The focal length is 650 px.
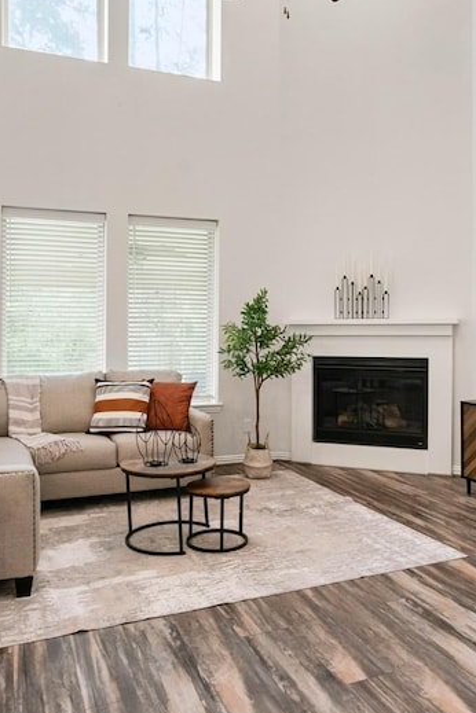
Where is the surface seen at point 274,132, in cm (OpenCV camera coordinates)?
(37, -227, 652)

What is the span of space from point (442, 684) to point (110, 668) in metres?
1.26

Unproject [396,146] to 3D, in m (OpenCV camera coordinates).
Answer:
(1.52, -2.02, 6.14)

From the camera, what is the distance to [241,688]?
8.02ft

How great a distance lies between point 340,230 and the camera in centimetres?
637

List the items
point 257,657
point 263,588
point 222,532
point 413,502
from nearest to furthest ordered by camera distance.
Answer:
1. point 257,657
2. point 263,588
3. point 222,532
4. point 413,502

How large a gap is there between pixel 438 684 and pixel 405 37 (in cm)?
566

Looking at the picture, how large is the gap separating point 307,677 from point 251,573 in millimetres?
1048

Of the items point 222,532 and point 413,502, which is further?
point 413,502

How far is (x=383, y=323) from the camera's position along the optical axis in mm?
6030

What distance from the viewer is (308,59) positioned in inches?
253

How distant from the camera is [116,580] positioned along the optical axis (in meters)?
3.46

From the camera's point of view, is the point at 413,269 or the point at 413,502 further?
the point at 413,269

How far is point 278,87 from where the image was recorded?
6.50 meters

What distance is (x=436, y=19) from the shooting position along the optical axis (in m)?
5.94

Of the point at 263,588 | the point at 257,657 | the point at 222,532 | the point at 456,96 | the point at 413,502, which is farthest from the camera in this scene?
the point at 456,96

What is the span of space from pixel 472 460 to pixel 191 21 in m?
4.89

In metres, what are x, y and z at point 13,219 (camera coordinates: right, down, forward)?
(-1.93, -1.19, 5.65)

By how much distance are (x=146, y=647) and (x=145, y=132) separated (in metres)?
4.67

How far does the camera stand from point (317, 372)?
6.38 meters

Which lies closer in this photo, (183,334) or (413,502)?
(413,502)

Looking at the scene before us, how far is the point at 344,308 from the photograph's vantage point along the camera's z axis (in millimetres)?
6364

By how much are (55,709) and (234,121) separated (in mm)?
5411
